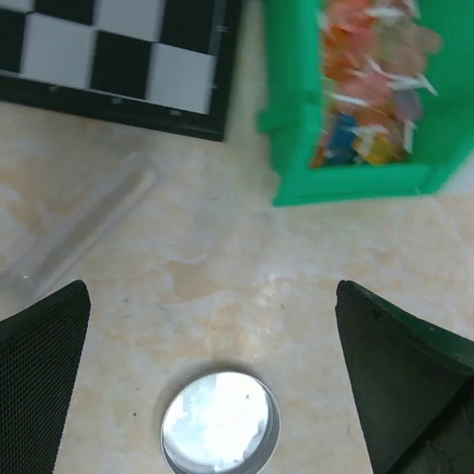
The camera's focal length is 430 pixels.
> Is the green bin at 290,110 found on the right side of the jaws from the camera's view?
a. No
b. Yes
b
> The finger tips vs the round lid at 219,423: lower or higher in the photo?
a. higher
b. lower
a
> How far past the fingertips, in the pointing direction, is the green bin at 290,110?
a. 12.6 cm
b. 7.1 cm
a
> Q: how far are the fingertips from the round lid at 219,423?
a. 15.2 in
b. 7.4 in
b
